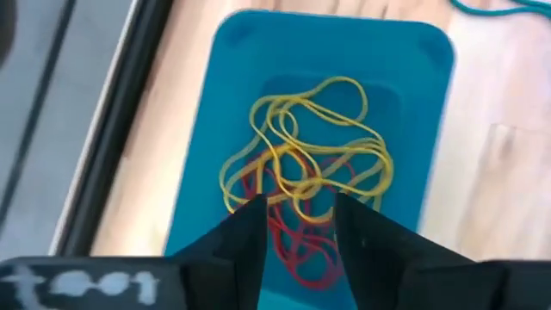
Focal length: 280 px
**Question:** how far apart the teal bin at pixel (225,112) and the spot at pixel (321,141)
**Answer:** 72 millimeters

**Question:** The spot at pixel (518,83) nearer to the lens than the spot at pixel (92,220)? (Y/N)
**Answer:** Y

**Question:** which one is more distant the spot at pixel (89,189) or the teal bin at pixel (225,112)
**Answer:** the spot at pixel (89,189)

